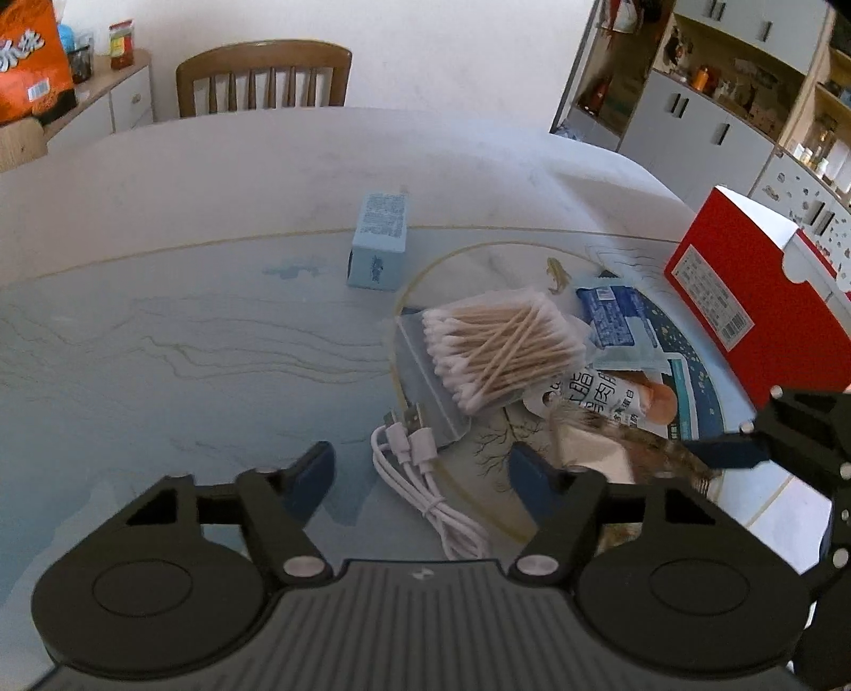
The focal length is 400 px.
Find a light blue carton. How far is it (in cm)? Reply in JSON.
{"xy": [381, 239], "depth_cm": 22.6}
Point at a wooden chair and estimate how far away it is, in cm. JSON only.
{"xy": [264, 77], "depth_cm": 79.6}
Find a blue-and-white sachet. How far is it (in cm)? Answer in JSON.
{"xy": [609, 314], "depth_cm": 24.1}
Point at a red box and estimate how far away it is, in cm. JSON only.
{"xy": [745, 287], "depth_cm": 25.0}
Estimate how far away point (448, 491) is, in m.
0.17
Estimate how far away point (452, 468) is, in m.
0.18
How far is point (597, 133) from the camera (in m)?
2.33
